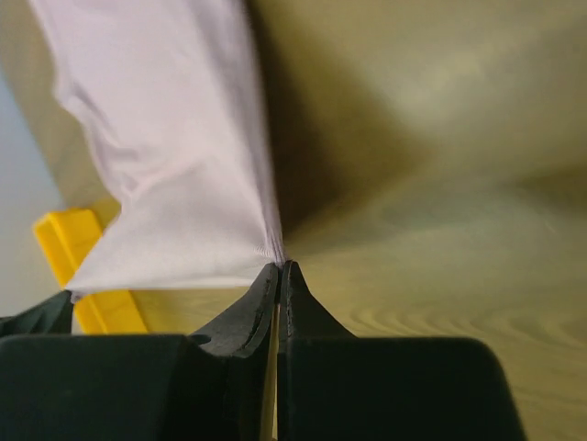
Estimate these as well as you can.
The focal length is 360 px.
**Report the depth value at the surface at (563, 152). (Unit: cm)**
~15cm

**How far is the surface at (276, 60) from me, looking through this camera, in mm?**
~249mm

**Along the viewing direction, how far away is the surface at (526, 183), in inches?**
~6in

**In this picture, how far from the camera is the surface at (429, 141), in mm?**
~190mm

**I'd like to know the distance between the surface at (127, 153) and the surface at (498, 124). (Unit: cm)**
~37cm

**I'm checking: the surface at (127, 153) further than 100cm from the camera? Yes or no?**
no

